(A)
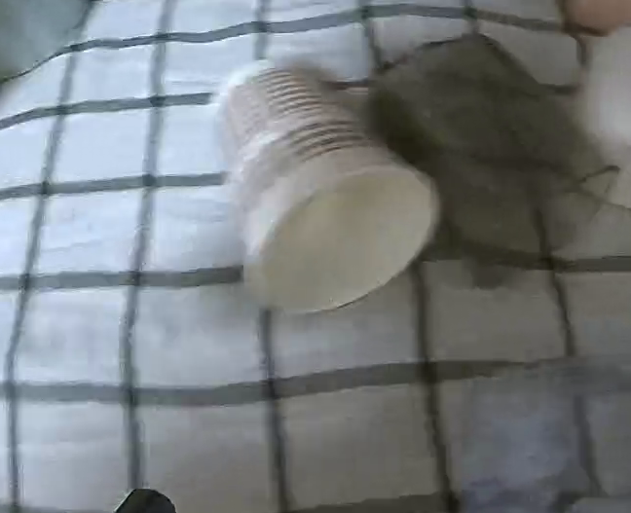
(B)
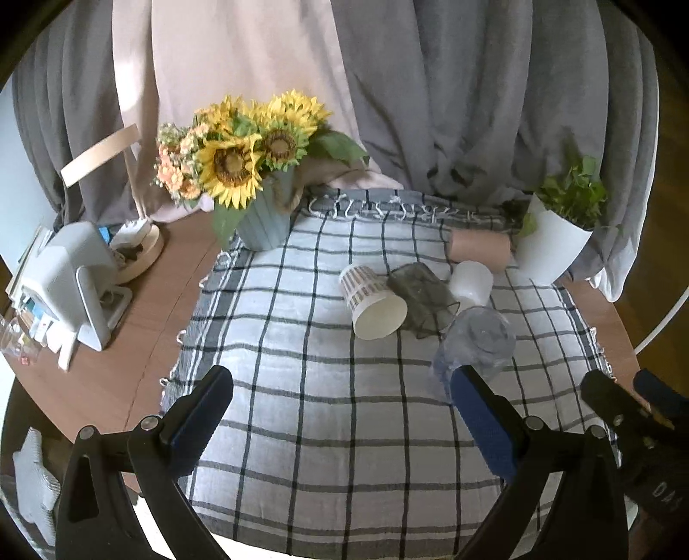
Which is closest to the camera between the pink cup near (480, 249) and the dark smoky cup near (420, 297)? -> The dark smoky cup
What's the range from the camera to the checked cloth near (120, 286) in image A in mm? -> 256 mm
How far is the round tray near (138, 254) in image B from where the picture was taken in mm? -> 427 mm
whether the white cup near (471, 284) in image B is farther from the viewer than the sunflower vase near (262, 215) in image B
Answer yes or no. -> No
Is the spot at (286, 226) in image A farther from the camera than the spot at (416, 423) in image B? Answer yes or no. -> No
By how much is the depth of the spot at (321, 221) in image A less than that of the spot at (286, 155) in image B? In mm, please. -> 84 mm
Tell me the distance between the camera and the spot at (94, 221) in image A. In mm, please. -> 274 mm
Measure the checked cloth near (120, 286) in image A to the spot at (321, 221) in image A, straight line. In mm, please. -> 108 mm
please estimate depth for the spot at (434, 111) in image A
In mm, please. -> 231 mm
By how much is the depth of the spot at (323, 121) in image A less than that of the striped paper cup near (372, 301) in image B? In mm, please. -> 91 mm
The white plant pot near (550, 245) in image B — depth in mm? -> 350 mm
